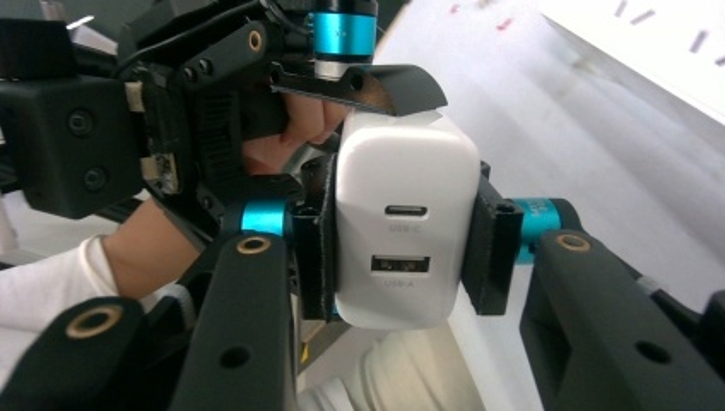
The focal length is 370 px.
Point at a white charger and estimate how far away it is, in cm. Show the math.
Pixel: (402, 232)
Edge pixels: (337, 220), (469, 220)
Apparent size = 469 - 337 = 132 px
Physical size ~ 2.7 cm
Depth = focal length * physical size / apparent size = 370 * 2.7 / 132 = 7.6 cm
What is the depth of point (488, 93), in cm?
25.4
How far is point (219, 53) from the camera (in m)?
0.11
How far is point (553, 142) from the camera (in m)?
0.19
